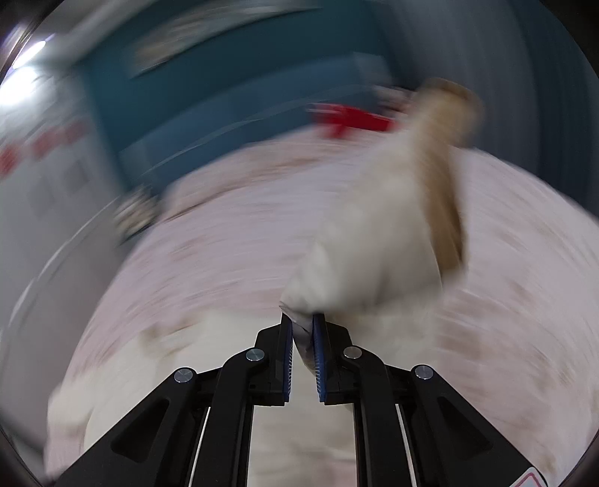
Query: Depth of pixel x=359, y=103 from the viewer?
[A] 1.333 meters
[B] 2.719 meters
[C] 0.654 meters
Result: A
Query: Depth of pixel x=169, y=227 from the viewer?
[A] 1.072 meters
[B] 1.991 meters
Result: A
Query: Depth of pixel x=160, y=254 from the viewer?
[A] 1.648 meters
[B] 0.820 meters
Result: B
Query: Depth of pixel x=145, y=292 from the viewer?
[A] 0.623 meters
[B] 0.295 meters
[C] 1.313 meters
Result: A
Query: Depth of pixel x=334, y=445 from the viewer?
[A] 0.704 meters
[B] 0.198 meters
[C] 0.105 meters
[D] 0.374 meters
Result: B
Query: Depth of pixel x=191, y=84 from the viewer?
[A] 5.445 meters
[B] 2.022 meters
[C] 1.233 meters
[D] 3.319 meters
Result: C
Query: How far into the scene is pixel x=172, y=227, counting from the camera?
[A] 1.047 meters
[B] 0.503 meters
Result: A
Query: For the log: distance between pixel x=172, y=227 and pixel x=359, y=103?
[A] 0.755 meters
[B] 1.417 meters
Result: B
